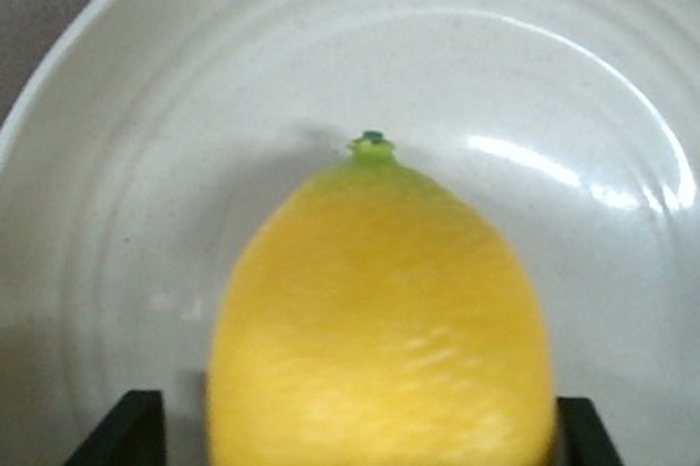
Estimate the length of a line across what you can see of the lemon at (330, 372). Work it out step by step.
Real span ~ 5.6 cm
Opposite edges: (209, 372), (551, 372)
Span in pixels = 551 - 209 = 342 px
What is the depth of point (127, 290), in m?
0.153
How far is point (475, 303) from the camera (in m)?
0.120
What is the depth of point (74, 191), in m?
0.147
